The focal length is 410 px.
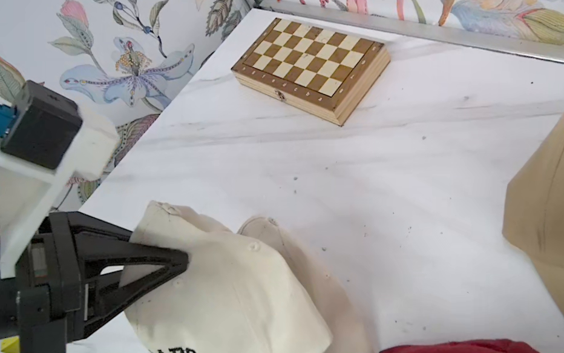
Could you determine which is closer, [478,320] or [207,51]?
[478,320]

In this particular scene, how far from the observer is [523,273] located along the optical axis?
1.107ft

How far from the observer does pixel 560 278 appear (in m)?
0.31

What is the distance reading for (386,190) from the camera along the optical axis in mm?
456

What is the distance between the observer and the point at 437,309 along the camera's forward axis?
360 millimetres

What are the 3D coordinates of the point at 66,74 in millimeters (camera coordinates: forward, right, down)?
(738, -346, -154)

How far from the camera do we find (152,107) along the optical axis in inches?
33.38

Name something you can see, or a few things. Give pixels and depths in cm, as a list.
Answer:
- soft cream fabric cap [226, 313]: 29.3 cm

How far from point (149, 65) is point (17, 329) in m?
0.64

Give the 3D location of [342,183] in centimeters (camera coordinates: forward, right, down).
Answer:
(49.4, 7.7, 0.8)

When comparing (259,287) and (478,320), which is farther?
(478,320)

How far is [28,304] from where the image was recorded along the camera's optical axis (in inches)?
8.78

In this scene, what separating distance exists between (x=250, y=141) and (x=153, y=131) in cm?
23.2

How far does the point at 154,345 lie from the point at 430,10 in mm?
528

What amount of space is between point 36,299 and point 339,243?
295 mm

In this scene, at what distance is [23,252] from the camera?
24.6 centimetres

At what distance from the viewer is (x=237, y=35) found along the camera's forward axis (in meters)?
0.80

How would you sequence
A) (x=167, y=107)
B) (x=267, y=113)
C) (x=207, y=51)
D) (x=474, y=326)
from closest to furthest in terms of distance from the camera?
(x=474, y=326) → (x=267, y=113) → (x=167, y=107) → (x=207, y=51)
